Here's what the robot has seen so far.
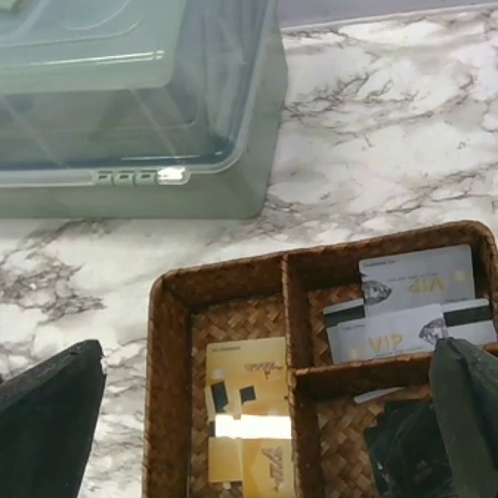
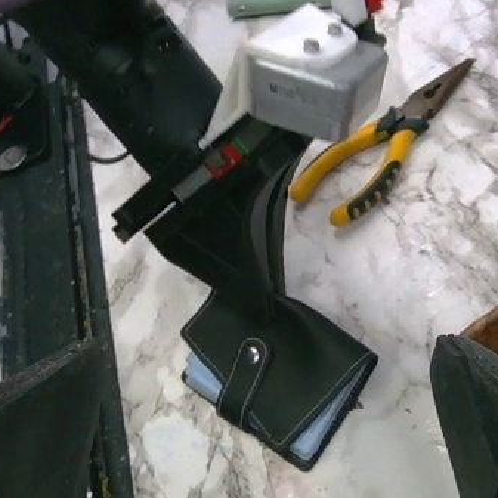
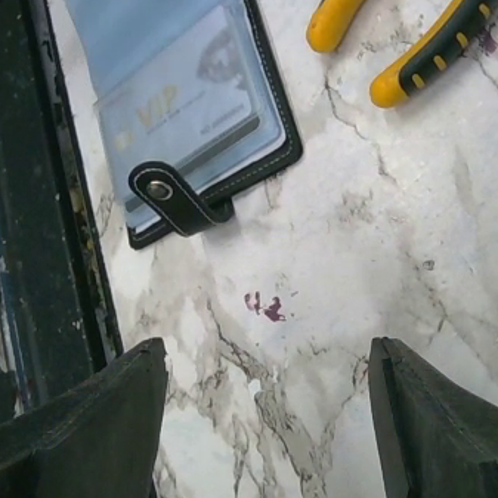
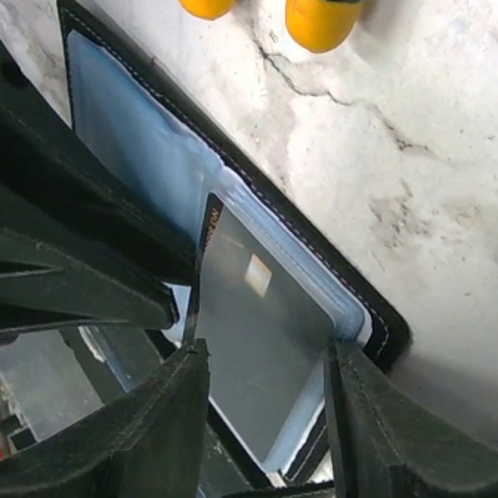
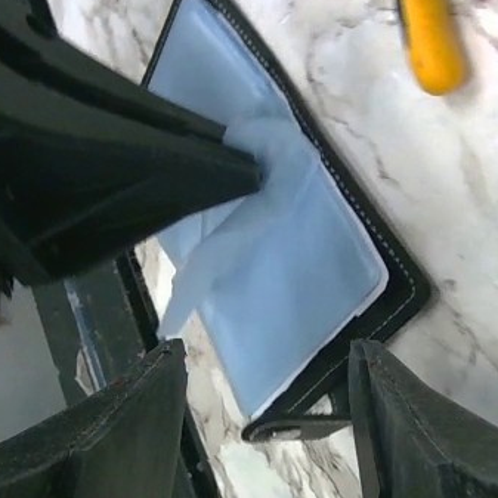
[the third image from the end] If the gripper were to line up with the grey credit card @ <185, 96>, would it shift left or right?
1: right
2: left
2: left
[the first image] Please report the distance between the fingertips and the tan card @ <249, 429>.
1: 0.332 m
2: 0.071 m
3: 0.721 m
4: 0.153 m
1: 0.332 m
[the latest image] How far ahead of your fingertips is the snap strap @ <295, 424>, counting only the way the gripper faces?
0.006 m
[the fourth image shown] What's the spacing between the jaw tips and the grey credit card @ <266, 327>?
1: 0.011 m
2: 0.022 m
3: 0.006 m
2: 0.022 m
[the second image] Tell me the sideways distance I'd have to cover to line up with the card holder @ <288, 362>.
0.004 m to the right
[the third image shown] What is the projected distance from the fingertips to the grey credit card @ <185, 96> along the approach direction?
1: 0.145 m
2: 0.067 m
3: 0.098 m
1: 0.145 m
